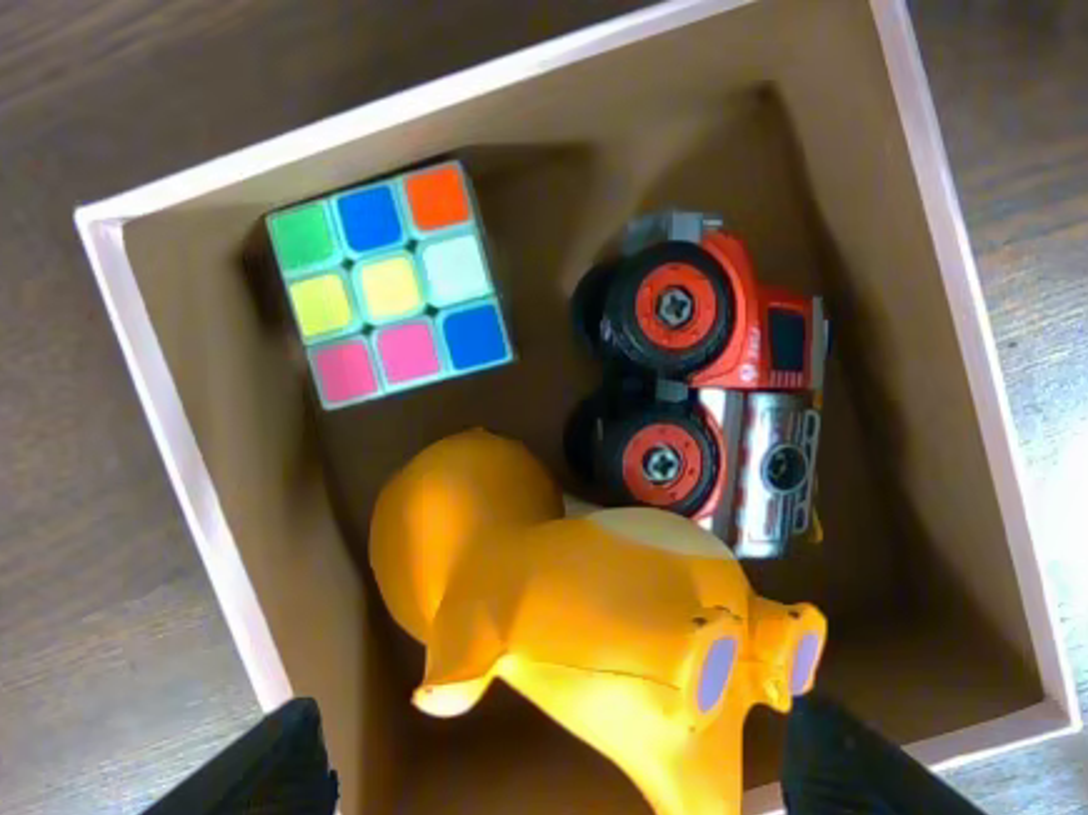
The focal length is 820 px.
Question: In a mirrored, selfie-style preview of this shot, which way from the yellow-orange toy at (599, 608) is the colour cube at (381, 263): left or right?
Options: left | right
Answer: right

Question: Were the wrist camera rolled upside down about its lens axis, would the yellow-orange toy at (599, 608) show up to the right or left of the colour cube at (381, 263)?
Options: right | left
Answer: left

